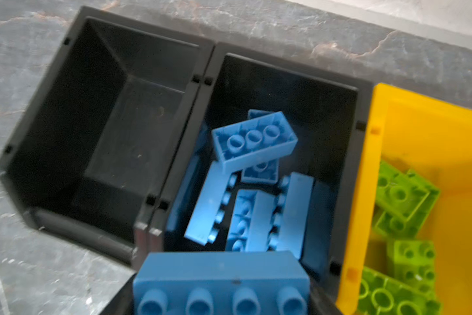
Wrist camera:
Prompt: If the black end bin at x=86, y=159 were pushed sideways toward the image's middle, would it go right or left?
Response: Right.

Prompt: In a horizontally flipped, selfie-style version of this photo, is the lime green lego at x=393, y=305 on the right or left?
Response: Left.

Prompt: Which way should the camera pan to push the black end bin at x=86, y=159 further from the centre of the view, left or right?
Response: Right.

